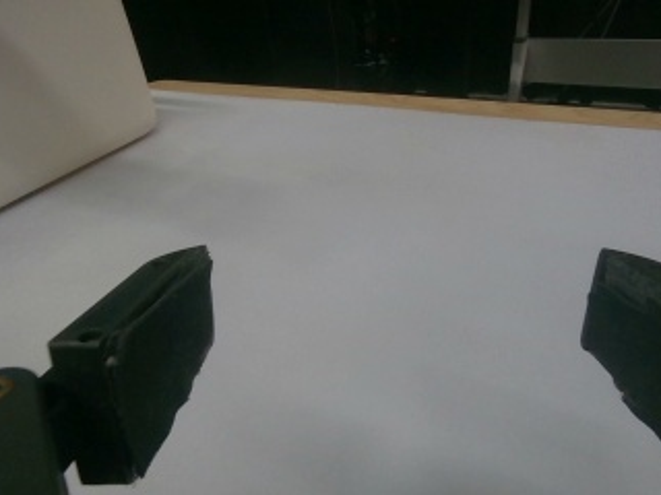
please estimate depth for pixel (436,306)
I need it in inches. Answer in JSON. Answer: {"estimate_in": 9}
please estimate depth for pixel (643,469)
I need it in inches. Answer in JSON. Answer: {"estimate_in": 6}
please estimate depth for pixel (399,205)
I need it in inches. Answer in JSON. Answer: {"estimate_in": 12}
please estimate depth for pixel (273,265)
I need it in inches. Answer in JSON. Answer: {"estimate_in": 11}
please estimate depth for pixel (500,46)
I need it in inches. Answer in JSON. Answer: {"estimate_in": 62}
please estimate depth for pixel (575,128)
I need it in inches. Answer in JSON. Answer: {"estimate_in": 15}
